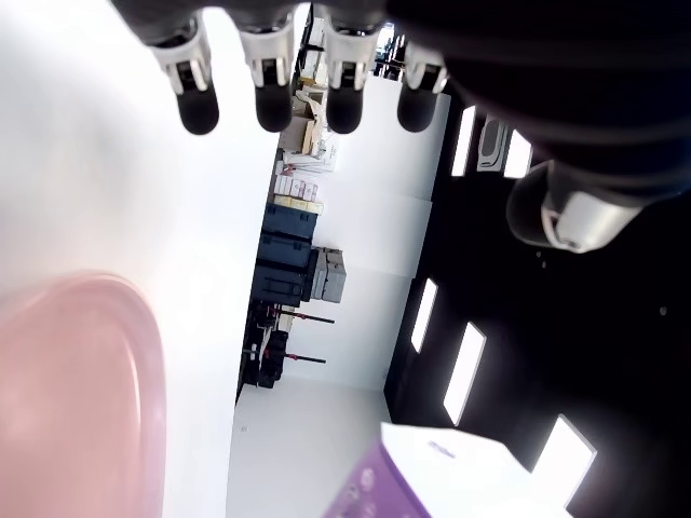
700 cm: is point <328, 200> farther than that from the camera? no
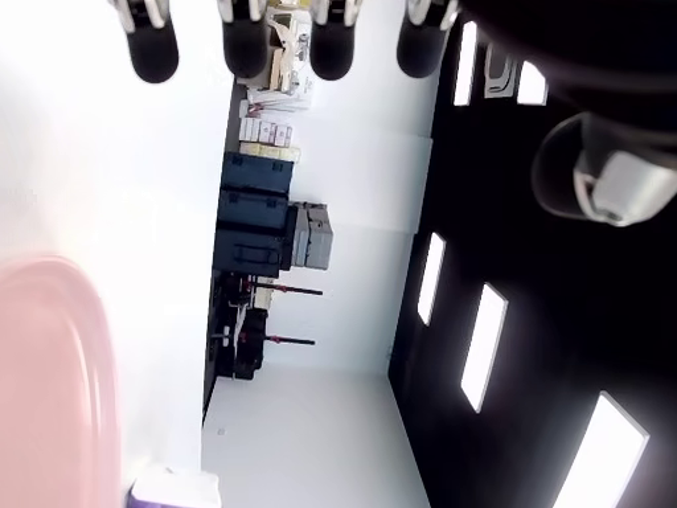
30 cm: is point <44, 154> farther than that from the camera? no
